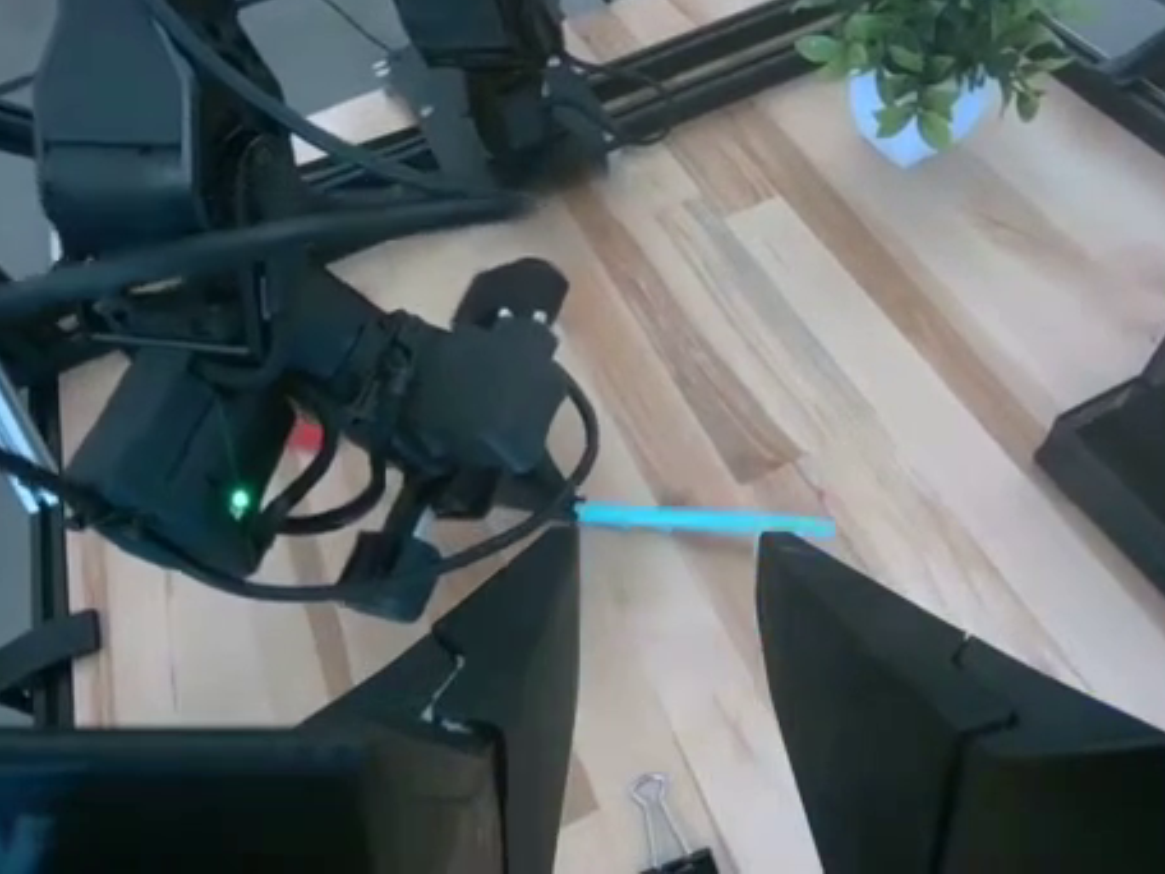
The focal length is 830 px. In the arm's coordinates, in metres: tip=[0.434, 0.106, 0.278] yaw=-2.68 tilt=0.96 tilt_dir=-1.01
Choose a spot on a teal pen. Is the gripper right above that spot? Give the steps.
Teal pen: pixel (599, 514)
Spot straight below the gripper: (713, 847)
Error right in the picture: about -0.049 m
Error up in the picture: about 0.160 m
Picture right, in the arm's axes = (cos(yaw), sin(yaw)) = (cos(-2.68), sin(-2.68)) = (-0.895, -0.445)
Picture up, in the arm's axes = (-sin(yaw), cos(yaw)) = (0.445, -0.895)
Move = error right * picture right + error up * picture up = -0.049 * (-0.895, -0.445) + 0.160 * (0.445, -0.895) = (0.115, -0.121) m
Target = tip + move = (0.434, 0.106) + (0.115, -0.121) = (0.549, -0.015) m
Distance to move = sqrt(0.115^2 + (-0.121)^2) = 0.167 m
Lined up (within 0.02 m)? 0.167 >= 0.02, so no
